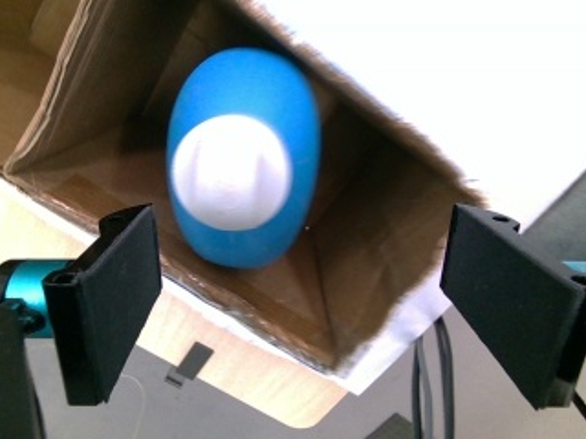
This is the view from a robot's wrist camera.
What's the z-distance of point (x=363, y=70) from the camera in inches? -> ~11.2 inches.
What's the z-distance of point (x=405, y=401) from the camera in inches? -> ~48.5 inches.
What's the z-distance of point (x=118, y=57) from the camera in inches? -> ~6.7 inches.
